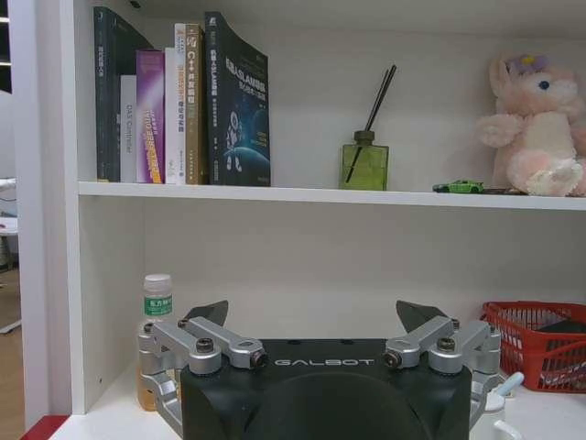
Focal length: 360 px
**What distance is the spot at (58, 395) from the camera at? (Unit: cm)**
around 78.3 cm

**How far does the camera sit from the spot at (505, 257)? (Unit: cm)**
around 77.5 cm

**depth from camera for the spot at (455, 266)
(Unit: cm)**
around 77.3 cm

